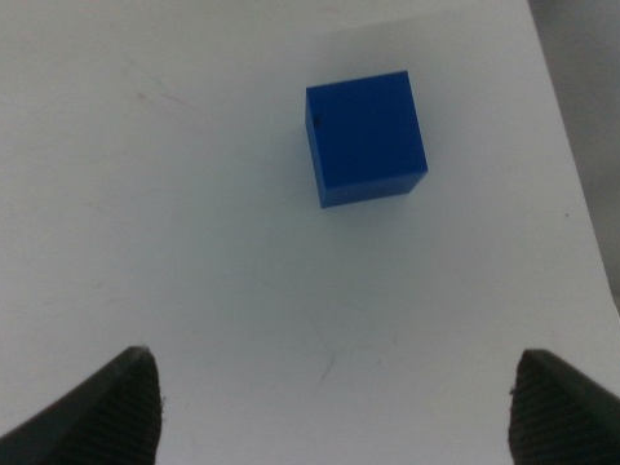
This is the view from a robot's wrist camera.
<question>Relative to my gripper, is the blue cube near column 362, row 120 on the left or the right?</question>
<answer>Right.</answer>
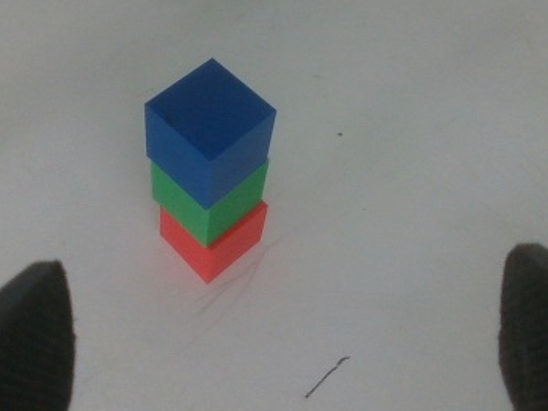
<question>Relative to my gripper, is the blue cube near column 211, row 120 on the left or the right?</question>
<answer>Left.</answer>
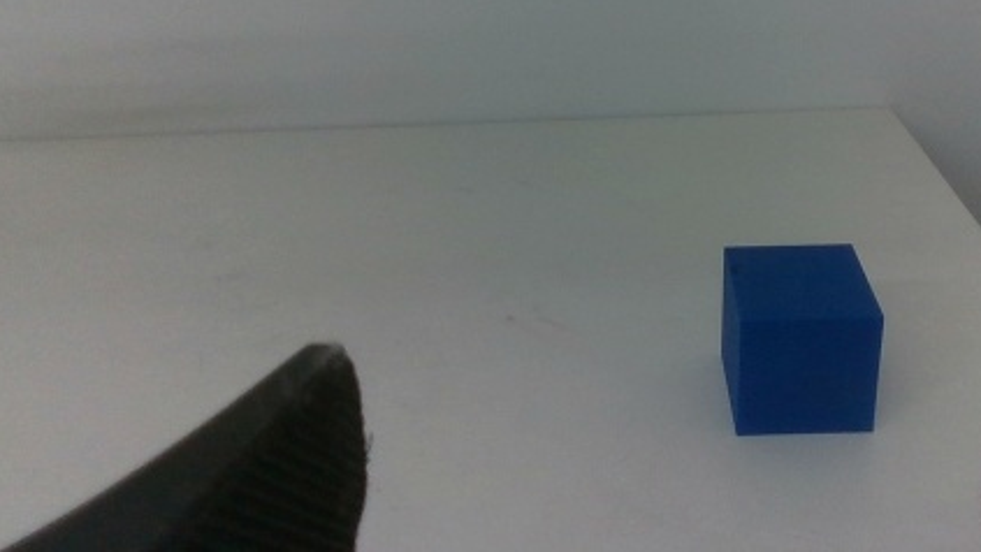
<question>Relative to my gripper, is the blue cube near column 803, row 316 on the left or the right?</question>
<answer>Right.</answer>
